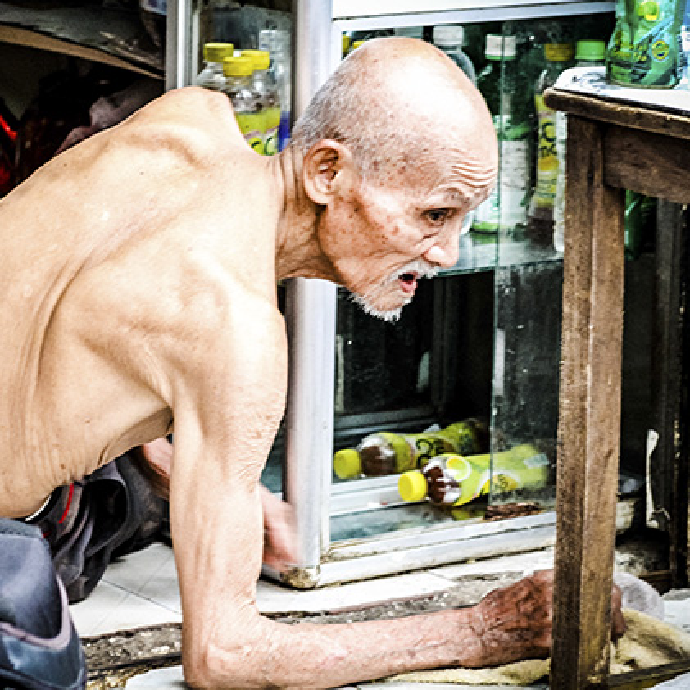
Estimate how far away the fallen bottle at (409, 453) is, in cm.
350.8
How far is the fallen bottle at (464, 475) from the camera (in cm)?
342.6
